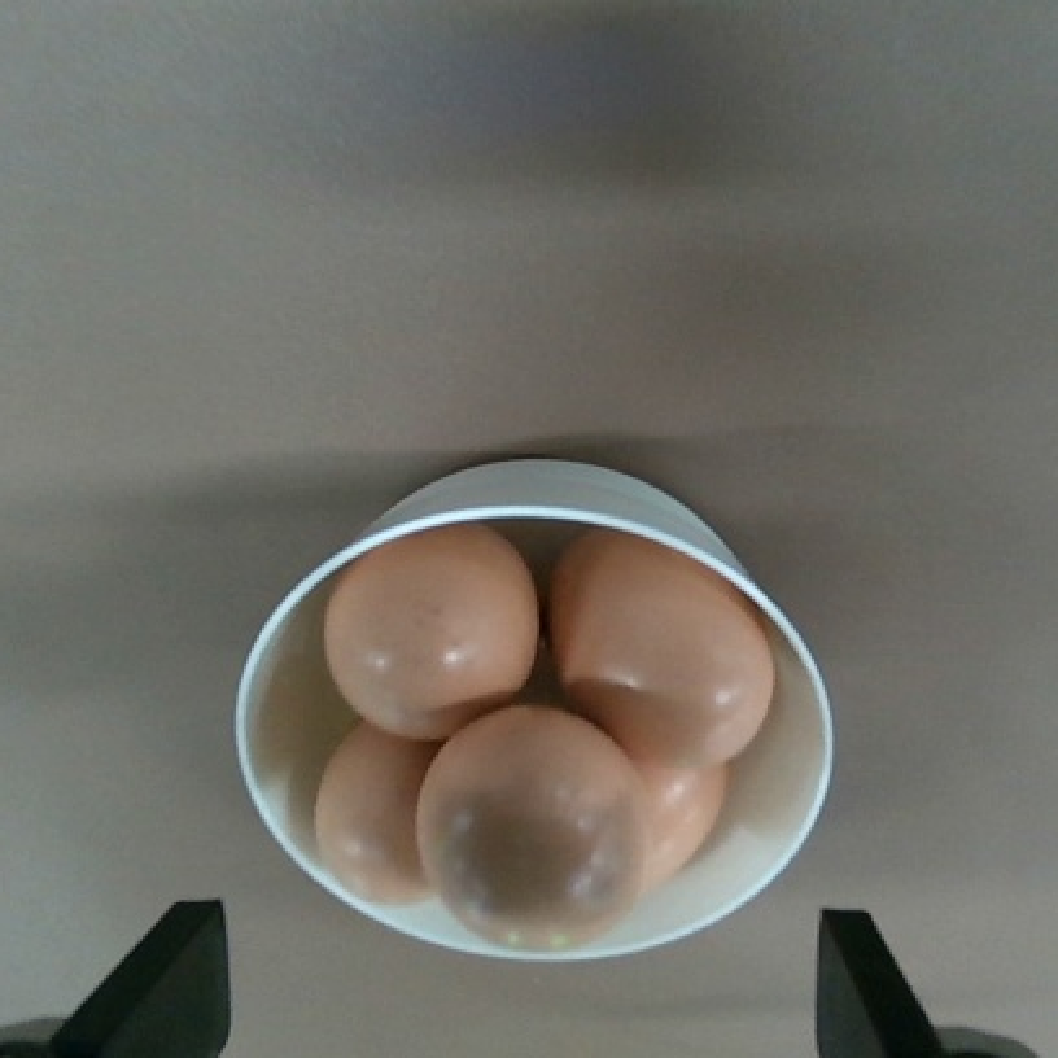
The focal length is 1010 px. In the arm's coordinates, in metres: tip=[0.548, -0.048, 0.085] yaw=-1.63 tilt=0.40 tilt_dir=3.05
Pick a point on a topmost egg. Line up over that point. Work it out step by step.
Topmost egg: at (527, 825)
Spot straight below the gripper: (536, 863)
Gap right in the picture ~ -0.001 m
Gap up in the picture ~ 0.007 m
Picture right, in the arm's axes = (cos(yaw), sin(yaw)) = (cos(-1.63), sin(-1.63)) = (-0.059, -0.998)
Picture up, in the arm's axes = (-sin(yaw), cos(yaw)) = (0.998, -0.059)
Move = gap right * picture right + gap up * picture up = -0.001 * (-0.059, -0.998) + 0.007 * (0.998, -0.059) = (0.007, 0.001) m
Goal = tip + move = (0.548, -0.048) + (0.007, 0.001) = (0.555, -0.047) m
Length of the move = sqrt(0.007**2 + 0.001**2) = 0.007 m
Already lined up (within 0.02 m)? 0.007 < 0.02, so yes
